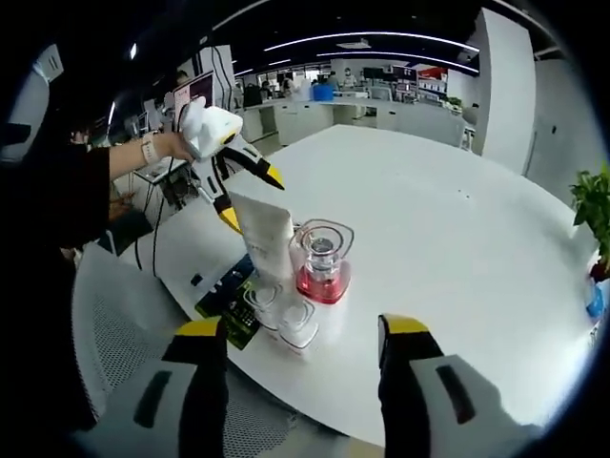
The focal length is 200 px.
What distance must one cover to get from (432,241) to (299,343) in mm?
309

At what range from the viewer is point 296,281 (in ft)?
0.492

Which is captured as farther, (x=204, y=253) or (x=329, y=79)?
(x=329, y=79)

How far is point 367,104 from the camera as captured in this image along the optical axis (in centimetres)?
202.8

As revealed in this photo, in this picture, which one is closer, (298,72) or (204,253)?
(204,253)

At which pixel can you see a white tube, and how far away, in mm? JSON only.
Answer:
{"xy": [266, 231], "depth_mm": 138}

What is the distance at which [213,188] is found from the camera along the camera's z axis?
0.265 m

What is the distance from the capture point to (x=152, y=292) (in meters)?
0.294

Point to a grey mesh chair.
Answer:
(124,315)

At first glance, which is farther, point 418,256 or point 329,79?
point 329,79

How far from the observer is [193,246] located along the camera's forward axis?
37.8 cm

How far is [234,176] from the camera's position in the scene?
629mm

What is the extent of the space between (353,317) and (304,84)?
306.1 centimetres

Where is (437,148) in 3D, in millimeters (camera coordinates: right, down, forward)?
(613, -369, 727)

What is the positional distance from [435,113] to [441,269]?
113.0 centimetres

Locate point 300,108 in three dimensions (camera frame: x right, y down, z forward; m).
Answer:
(-0.050, -1.723, 2.522)

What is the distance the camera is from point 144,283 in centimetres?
30.8

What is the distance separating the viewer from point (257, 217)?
0.449 feet

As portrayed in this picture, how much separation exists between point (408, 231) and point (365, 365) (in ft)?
0.856
